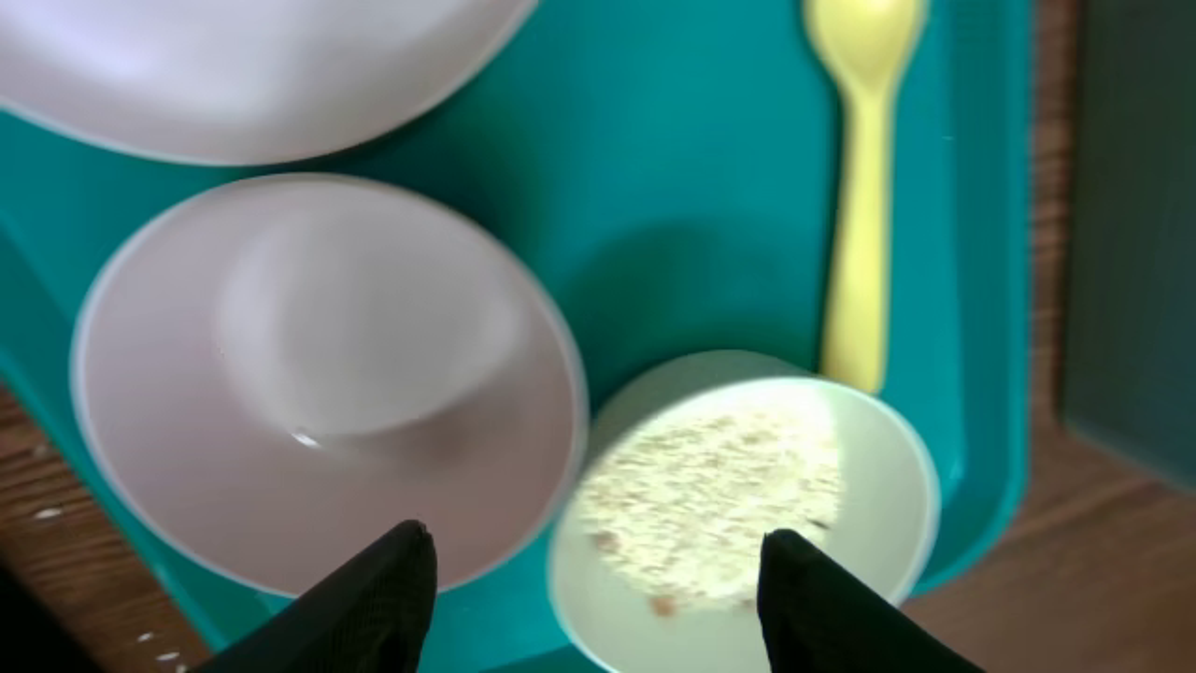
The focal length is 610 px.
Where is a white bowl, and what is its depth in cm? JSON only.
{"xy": [329, 384], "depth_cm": 19.1}
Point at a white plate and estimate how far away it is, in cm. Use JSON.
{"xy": [227, 83], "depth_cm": 15.7}
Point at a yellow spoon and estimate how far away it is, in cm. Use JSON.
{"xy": [866, 30], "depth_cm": 16.2}
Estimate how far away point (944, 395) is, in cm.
22.4
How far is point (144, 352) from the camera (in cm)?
16.0
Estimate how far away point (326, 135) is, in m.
0.159
